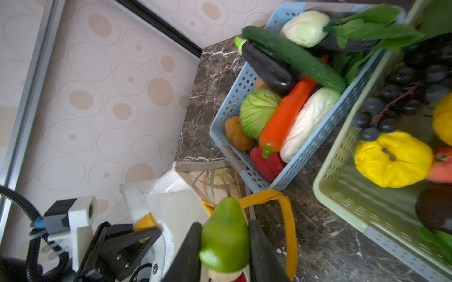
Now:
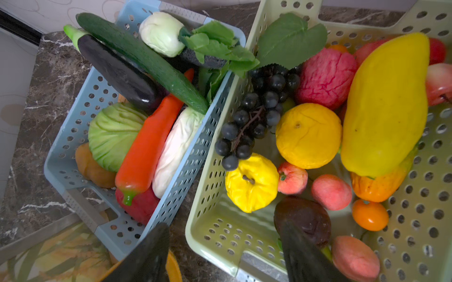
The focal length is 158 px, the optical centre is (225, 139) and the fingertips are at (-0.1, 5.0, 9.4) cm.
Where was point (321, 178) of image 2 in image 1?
out of view
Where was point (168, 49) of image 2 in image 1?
[311, 40]
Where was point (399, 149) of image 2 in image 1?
out of view
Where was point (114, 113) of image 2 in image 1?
[260, 94]
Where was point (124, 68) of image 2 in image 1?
[270, 61]
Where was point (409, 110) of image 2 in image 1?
out of view
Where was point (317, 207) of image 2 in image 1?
out of view
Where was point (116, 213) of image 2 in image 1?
[248, 167]
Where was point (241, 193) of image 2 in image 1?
[376, 166]
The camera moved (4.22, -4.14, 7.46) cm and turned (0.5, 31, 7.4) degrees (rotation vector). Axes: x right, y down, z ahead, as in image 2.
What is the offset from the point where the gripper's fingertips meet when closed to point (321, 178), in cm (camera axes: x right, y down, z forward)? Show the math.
In image 1: out of view, so can't triangulate
Depth by eye: about 18.7 cm
Right of the camera: about 11.3 cm
Down from the camera: about 4.4 cm
From the fingertips = (right, down, depth) - fingertips = (11.3, 4.4, 18.7) - (-0.1, 5.0, 9.4) = (11.4, -0.6, 9.3) cm
Between the fingers? no
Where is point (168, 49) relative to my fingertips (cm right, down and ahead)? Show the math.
In image 1: (311, 40)
Lens distortion: small
Without the rotation = (311, 40) rotated by (-0.5, -31, -7.4) degrees = (207, 48)
Disparity in x = 207 - 168 = 39 px
Pixels from centre = 207 - 225 = -18 px
Depth = (focal length * move right - pixels from centre * move ahead) / disparity = (158 * 4.22 - (-18) * 7.46) / 39 = (666.76 - (-134.28)) / 39 = 801.04 / 39 = 20.5 cm
Right of the camera: about -7.5 cm
Down from the camera: about -11.0 cm
From the fingertips = (right, down, depth) - fingertips = (-7.5, -11.0, 20.5) - (-0.1, 5.0, 9.4) = (-7.4, -16.0, 11.1) cm
Between the fingers? no
